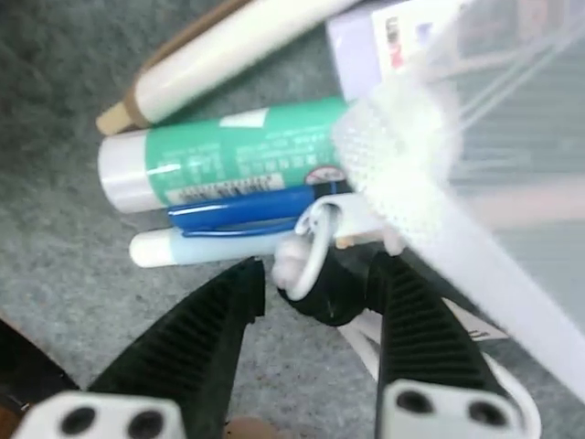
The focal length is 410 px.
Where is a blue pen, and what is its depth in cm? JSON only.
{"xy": [237, 214], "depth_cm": 10.6}
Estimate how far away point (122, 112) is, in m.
0.10
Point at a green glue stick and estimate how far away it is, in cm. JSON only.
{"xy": [229, 165], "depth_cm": 9.2}
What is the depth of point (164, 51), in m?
0.09
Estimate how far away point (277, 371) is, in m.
0.16
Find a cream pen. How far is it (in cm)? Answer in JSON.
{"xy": [237, 54], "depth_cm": 8.8}
